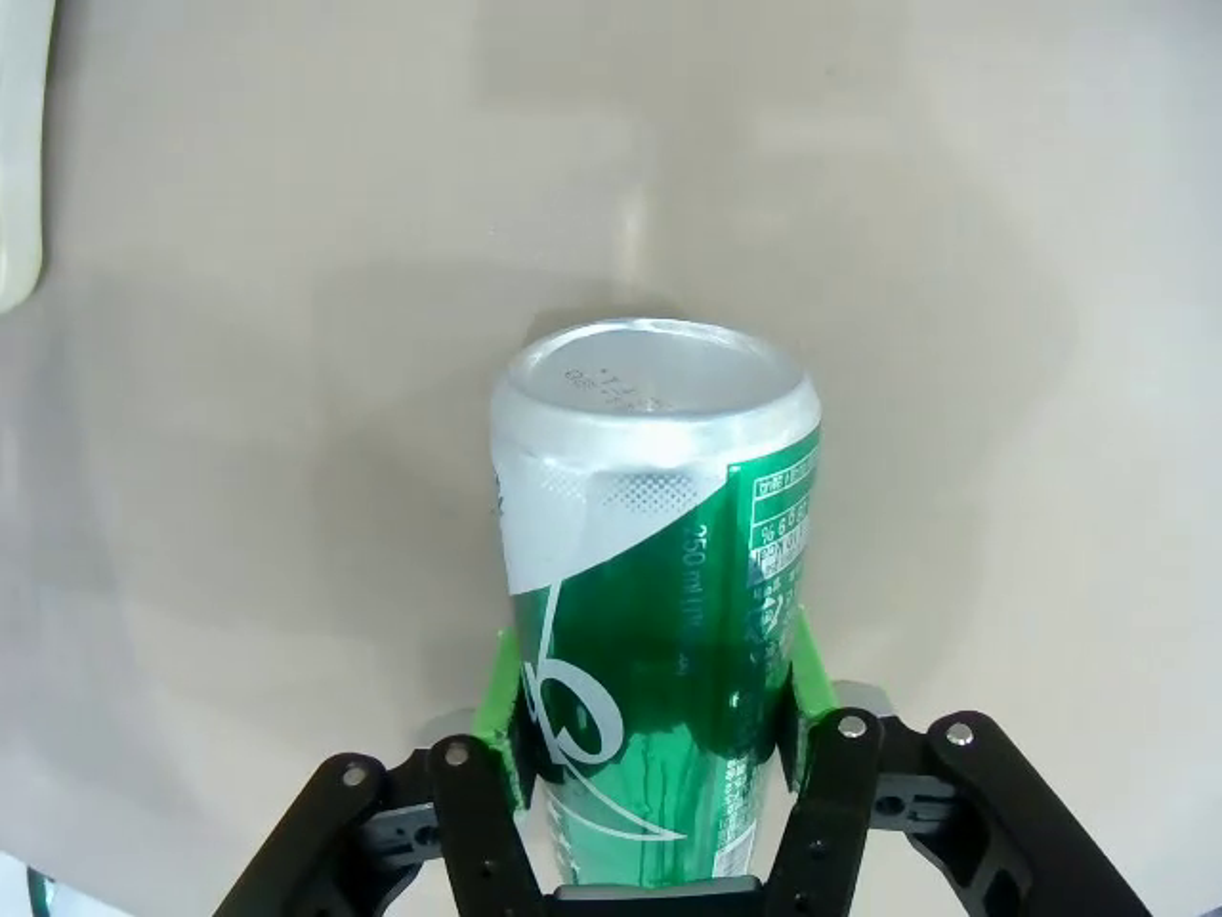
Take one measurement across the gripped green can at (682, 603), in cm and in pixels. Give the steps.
Physical size ≈ 4.6 cm
Edge pixels: (512, 603), (797, 603)
Size in the image = 797 − 512 = 285 px
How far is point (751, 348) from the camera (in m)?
0.110
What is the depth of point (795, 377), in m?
0.100
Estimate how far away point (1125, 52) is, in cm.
10.1
